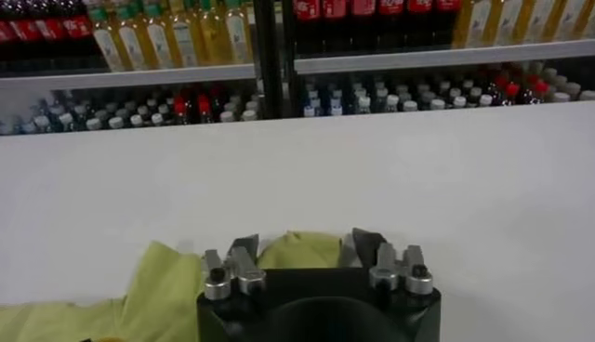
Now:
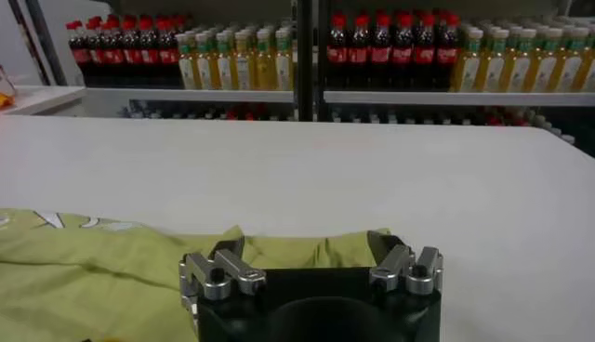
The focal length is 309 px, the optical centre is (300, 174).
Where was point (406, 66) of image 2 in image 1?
[398, 17]
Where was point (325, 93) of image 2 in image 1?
[296, 62]
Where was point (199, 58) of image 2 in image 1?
[121, 26]
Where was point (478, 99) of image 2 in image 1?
[489, 56]
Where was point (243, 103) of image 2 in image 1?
[193, 83]
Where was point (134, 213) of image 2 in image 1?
out of view
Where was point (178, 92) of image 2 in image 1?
[104, 76]
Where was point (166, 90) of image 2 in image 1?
[88, 75]
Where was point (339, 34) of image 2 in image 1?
out of view
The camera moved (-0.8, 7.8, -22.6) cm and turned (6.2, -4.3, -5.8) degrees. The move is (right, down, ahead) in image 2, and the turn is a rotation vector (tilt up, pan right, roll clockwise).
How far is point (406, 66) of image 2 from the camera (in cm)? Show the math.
In image 1: (398, 17)
Lens distortion: small
Without the rotation = (398, 17) rotated by (-6.2, 4.3, 5.8) degrees = (433, 65)
Parallax in x = 433 - 406 = 27 px
Pixels from centre = 433 - 300 = 133 px
Depth = (focal length * move right - pixels from centre * move ahead) / parallax = (309 * (-0.8) - 133 * (-22.6)) / 27 = (-247.2 - (-3005.8)) / 27 = 2758.6 / 27 = 102.2 cm
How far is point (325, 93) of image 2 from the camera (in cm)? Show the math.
In image 1: (296, 62)
Lens distortion: small
Without the rotation = (296, 62) rotated by (-6.2, 4.3, 5.8) degrees = (328, 100)
Parallax in y = 100 - 93 = 7 px, too small to triangulate
Depth by eye: about 108.4 cm
